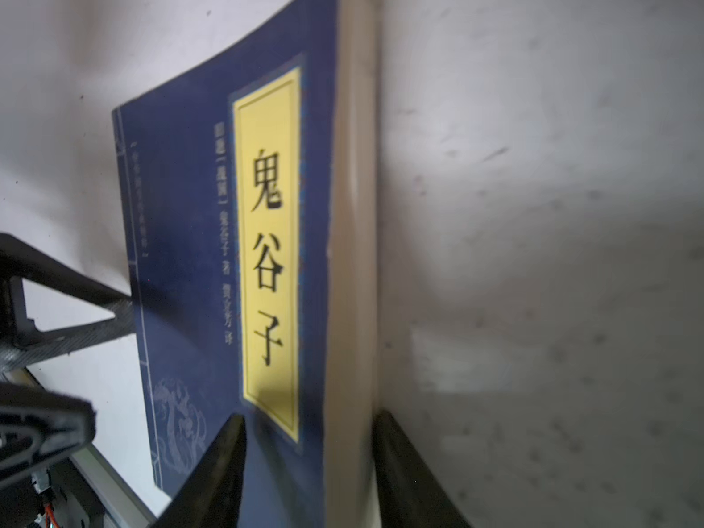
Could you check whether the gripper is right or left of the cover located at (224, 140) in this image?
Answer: Right.
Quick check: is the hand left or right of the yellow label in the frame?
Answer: Right.
